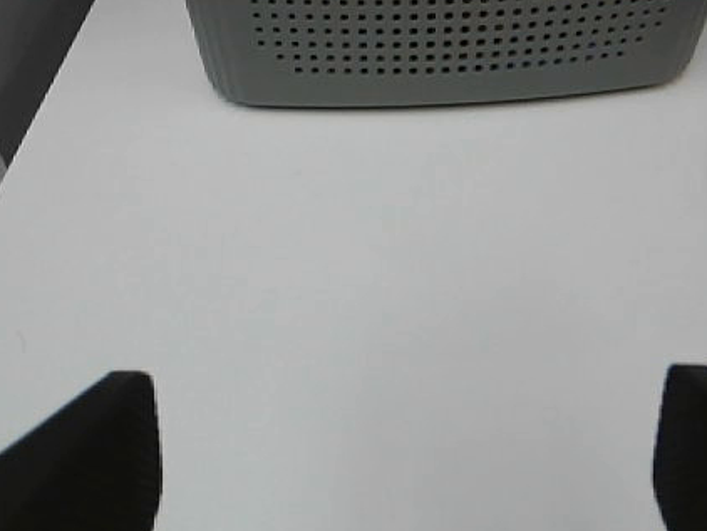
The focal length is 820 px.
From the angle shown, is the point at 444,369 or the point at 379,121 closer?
the point at 444,369

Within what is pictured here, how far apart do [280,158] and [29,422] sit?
0.681ft

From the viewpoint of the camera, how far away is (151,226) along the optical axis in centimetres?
49.0

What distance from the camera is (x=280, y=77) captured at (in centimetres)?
52.1

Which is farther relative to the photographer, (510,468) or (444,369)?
(444,369)

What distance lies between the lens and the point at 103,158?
0.529 metres

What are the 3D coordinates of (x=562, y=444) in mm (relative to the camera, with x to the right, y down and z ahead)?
(98, 84, 391)

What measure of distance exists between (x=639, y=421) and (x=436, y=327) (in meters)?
0.110

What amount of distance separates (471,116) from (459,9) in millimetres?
85

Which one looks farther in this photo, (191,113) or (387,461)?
(191,113)

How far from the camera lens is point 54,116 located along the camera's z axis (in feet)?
1.824

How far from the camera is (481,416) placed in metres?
0.403

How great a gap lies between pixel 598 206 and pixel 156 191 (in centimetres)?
26.7

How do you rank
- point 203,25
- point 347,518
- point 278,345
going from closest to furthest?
point 347,518, point 278,345, point 203,25

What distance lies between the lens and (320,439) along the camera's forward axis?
40.1cm

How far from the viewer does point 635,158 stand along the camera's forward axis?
507 mm

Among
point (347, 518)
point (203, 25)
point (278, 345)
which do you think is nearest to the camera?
point (347, 518)

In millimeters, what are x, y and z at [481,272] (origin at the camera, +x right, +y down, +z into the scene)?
(71, 4, 457)

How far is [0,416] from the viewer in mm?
419

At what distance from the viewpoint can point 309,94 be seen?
0.531 metres

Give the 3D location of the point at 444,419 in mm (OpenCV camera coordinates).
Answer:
(44, 74, 403)

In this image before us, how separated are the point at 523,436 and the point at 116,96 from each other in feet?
1.164

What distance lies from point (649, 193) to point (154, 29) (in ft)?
1.220
